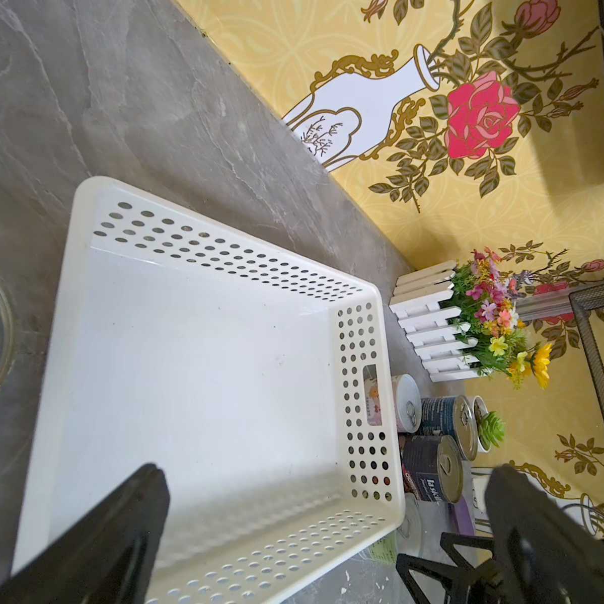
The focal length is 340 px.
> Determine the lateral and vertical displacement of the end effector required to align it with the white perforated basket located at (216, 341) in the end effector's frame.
left by 10.3 centimeters, then down by 10.2 centimeters
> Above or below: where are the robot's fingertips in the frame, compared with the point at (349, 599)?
above
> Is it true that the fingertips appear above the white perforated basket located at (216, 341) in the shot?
no
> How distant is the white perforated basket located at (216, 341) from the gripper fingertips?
~25.9 centimeters
